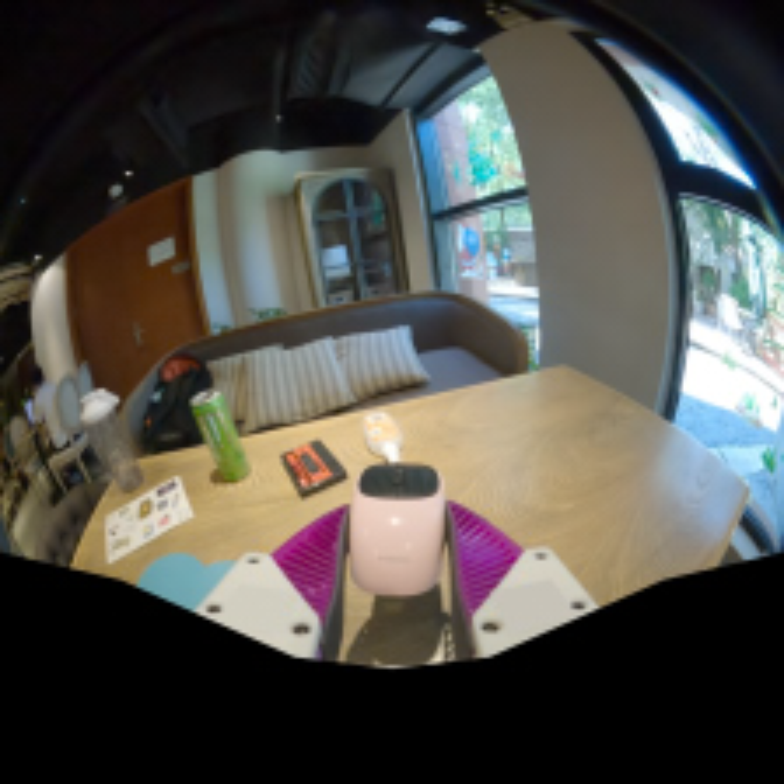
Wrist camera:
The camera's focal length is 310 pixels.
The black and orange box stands 1.8cm high.
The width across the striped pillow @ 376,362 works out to 31.2cm.
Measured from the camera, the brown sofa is 149.9cm away.
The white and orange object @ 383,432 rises 2.5cm from the tabletop.
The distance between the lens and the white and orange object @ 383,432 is 51.1cm.
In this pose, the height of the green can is 14.8cm.
